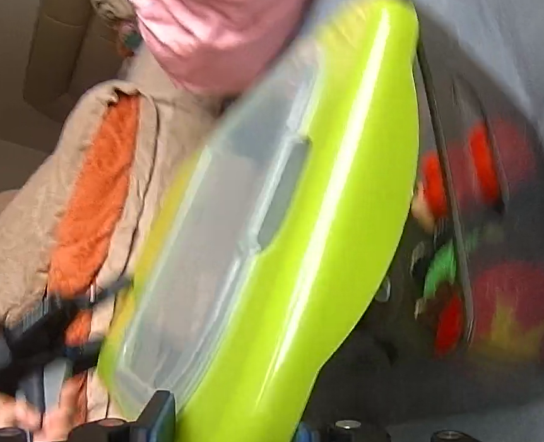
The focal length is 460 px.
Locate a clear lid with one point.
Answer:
[224, 220]

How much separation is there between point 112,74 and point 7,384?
7.891 feet

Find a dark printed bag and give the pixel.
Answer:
(496, 245)

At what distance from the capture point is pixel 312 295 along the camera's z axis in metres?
0.116

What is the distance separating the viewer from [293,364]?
0.109 metres

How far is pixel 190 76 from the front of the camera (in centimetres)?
81.5

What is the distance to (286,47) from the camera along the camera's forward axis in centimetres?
74.6

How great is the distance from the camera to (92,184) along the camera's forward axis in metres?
0.985

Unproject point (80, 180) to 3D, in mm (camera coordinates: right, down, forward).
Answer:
(-424, -99, 993)

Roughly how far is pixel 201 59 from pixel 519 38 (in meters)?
0.558

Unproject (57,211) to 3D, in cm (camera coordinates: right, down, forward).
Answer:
(-50.7, -3.5, 104.1)

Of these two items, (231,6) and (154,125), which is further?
(154,125)

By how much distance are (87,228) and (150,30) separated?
0.423 meters

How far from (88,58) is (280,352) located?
2.662 meters

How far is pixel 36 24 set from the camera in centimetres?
219.2

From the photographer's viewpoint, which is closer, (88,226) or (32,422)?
(32,422)

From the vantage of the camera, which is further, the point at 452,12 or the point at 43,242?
the point at 43,242

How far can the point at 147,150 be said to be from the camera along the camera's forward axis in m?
1.051

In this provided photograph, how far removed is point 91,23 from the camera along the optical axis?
2.156 meters
